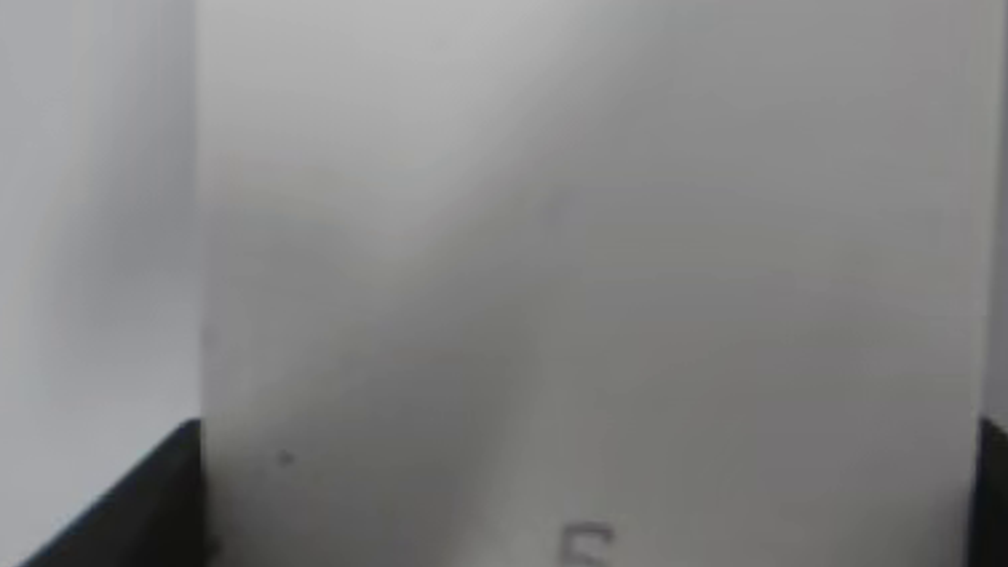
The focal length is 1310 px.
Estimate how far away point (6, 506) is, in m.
0.147
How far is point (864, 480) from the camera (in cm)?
10.0
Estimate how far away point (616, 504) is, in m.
0.100
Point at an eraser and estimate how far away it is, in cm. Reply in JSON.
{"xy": [600, 335], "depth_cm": 9.8}
